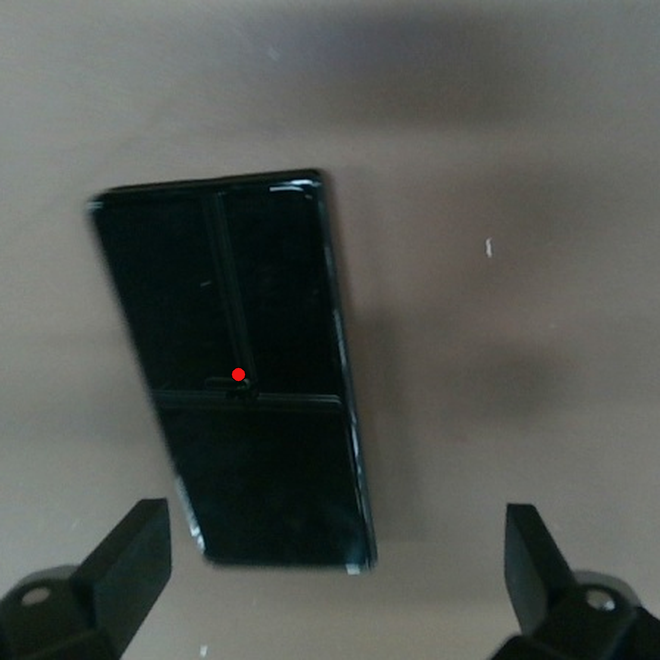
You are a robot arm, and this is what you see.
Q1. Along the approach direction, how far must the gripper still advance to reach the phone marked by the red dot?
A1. Along the gripper's pointing direction, the phone marked by the red dot lies ahead of the fingertips by 3.3 cm.

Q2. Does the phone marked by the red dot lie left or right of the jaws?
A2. In the photo, the phone marked by the red dot is found to the left of the gripper.

